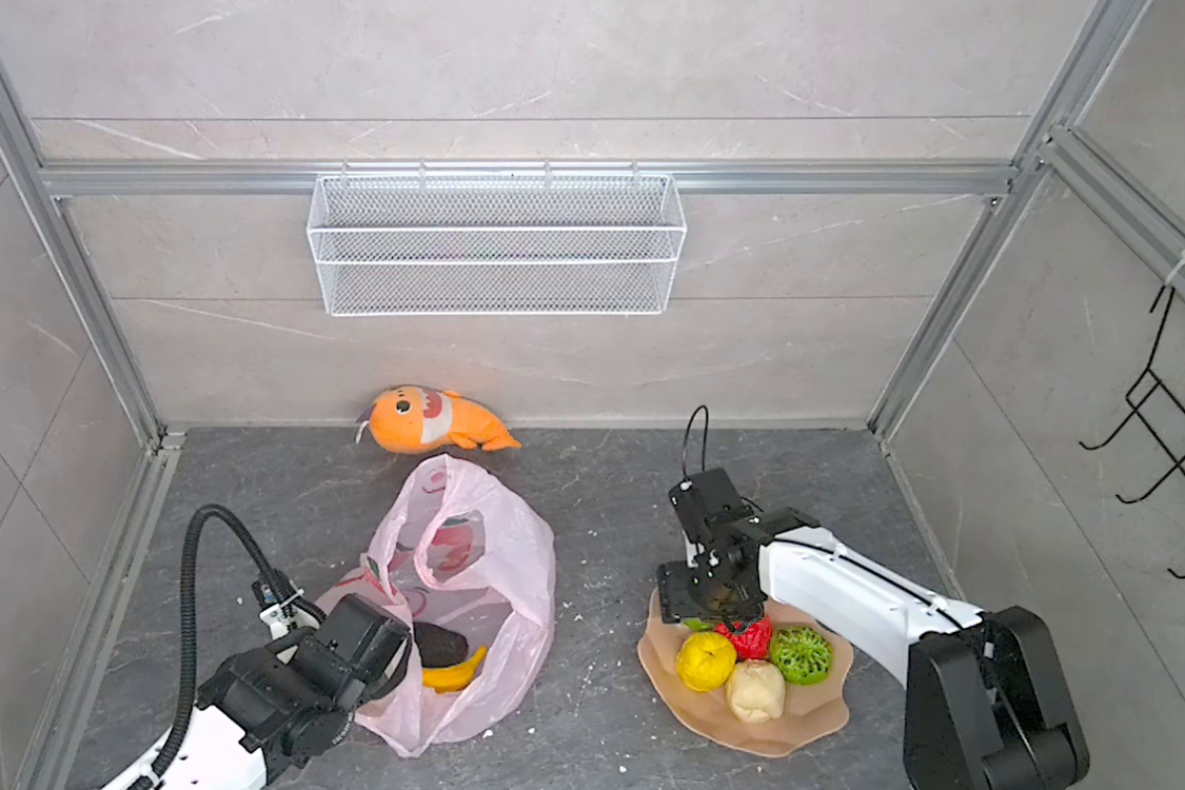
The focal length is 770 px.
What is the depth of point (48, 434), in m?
0.99
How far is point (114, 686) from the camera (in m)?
0.96
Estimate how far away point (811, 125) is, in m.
0.90
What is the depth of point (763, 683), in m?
0.88
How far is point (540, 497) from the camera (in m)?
1.14
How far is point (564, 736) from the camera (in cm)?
91.0
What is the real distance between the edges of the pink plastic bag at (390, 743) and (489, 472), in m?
0.31
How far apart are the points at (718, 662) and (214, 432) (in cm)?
83.3
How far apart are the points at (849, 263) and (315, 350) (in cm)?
76.7
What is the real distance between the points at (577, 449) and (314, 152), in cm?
56.5
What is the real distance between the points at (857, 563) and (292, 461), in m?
0.84
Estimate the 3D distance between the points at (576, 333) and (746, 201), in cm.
28.5
